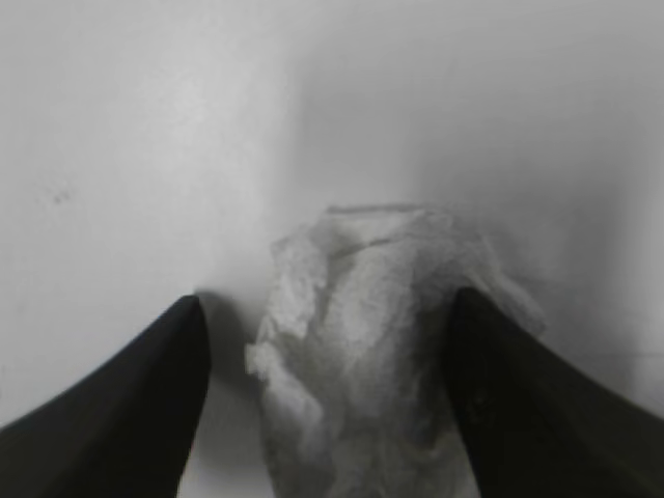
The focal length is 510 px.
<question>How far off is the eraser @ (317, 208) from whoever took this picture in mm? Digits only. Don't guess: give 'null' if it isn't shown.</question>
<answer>null</answer>
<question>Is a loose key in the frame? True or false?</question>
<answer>False</answer>
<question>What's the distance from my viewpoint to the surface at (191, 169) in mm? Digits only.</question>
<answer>102</answer>
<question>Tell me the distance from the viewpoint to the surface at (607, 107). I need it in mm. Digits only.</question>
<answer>97</answer>
